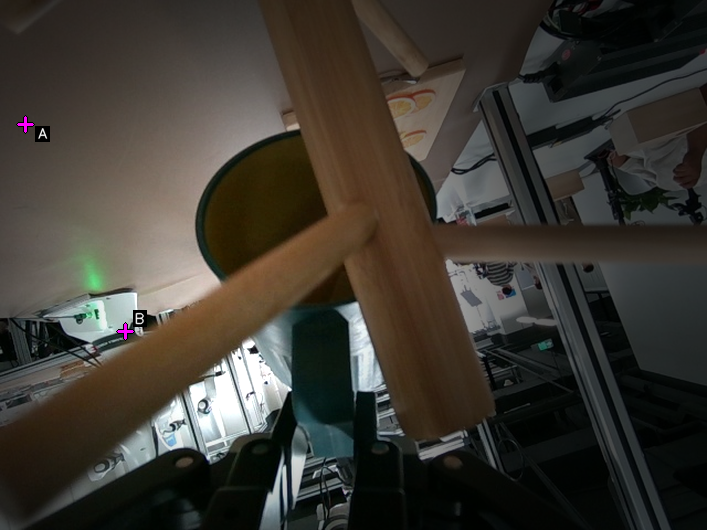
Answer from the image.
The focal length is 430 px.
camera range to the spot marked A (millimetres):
389
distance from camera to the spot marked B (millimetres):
1163
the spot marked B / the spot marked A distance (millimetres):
895
